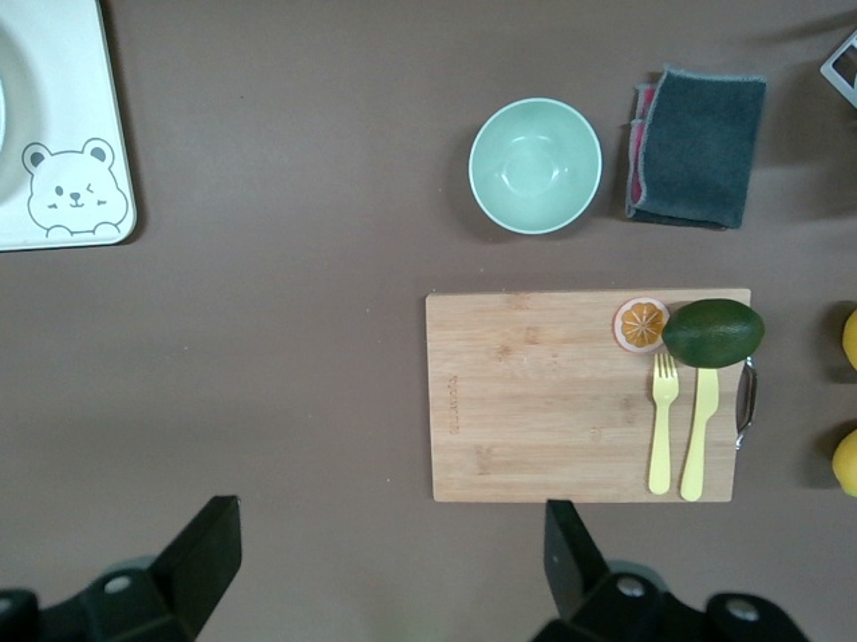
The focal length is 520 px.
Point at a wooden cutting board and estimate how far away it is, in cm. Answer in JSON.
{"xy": [542, 408], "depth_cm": 56.2}
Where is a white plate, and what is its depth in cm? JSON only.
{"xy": [67, 197], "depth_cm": 56.5}
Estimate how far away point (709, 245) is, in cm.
52.7
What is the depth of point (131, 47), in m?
0.533
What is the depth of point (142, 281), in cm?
58.1
